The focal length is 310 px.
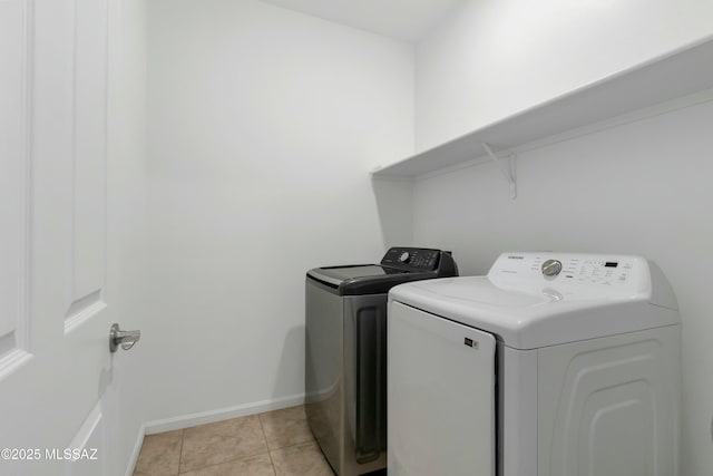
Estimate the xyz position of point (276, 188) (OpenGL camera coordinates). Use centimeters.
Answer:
(-52, 32, -201)

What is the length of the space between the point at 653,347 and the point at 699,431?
0.40 meters

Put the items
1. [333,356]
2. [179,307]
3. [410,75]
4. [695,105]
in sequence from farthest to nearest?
[410,75]
[179,307]
[333,356]
[695,105]

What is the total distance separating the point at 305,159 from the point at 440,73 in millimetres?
1129

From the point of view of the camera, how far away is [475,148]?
5.39ft

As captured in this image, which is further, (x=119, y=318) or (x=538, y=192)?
(x=538, y=192)

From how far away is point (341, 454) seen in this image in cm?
135

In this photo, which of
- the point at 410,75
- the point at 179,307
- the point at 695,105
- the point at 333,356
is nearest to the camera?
the point at 695,105

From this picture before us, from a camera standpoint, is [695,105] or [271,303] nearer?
[695,105]

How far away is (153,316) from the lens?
1723mm

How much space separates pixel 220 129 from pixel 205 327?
1.19 meters

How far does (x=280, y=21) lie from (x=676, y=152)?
217 cm

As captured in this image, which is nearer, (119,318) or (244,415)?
(119,318)

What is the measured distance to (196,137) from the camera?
5.98ft

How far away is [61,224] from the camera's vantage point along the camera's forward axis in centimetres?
53

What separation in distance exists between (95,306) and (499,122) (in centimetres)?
144

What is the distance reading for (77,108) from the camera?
61cm

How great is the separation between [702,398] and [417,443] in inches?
35.8

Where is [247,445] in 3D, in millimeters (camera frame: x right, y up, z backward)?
(-574, -1096, -1631)

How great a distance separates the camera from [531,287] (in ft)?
3.82

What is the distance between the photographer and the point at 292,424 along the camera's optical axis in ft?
5.99

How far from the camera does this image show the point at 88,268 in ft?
2.20

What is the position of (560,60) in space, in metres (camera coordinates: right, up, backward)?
(0.92, 0.80, -1.39)
